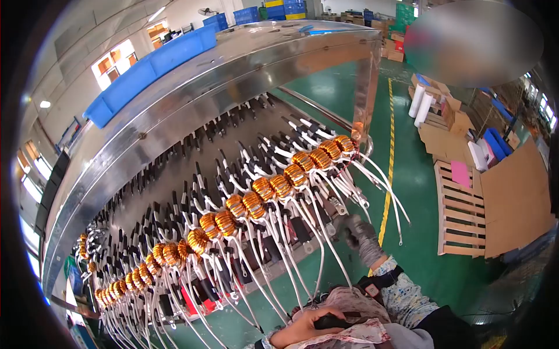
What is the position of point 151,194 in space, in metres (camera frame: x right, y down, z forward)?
(-0.632, 0.092, 0.636)

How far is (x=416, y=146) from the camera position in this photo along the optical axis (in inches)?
64.11

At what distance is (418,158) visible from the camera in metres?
1.536

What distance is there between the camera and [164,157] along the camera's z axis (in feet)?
2.154

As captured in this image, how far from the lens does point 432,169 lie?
1.487 metres

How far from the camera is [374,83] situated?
0.348 m

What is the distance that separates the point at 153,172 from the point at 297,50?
0.837 metres

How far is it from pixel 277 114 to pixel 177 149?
0.510m

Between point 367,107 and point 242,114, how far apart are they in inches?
23.68

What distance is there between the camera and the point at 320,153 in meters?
0.500

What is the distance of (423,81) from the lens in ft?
6.475

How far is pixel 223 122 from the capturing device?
0.783 metres

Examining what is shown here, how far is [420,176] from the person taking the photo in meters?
1.431

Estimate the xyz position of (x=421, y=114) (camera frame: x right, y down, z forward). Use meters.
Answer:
(1.672, -0.752, 1.719)

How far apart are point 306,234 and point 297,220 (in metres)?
0.042

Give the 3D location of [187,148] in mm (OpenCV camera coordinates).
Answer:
(-479, -120, 739)
